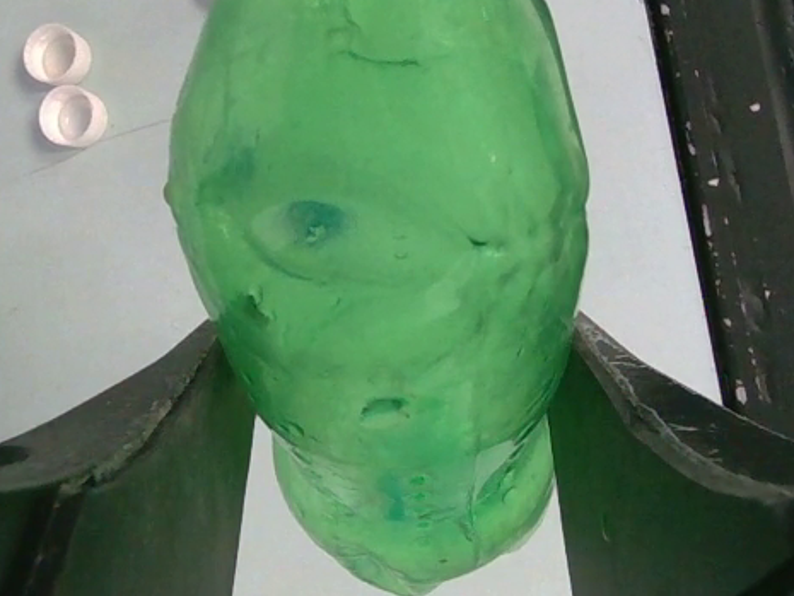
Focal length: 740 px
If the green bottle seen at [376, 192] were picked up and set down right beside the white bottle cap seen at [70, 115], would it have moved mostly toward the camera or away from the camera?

Away from the camera.

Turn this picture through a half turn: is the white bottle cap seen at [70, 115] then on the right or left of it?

Right.

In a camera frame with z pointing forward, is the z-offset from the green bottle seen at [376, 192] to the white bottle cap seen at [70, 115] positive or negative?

Positive.

